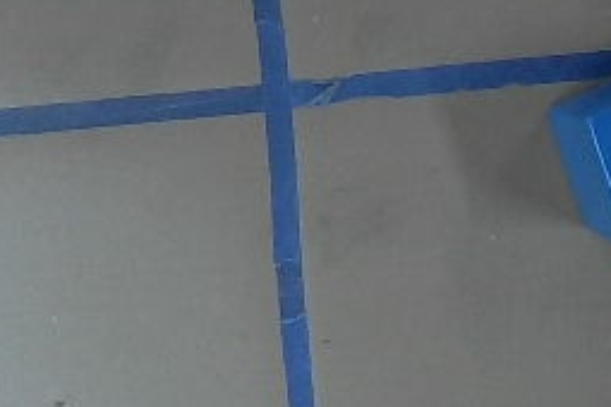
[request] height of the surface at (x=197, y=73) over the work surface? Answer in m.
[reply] 0.000
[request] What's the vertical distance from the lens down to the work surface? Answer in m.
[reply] 0.417
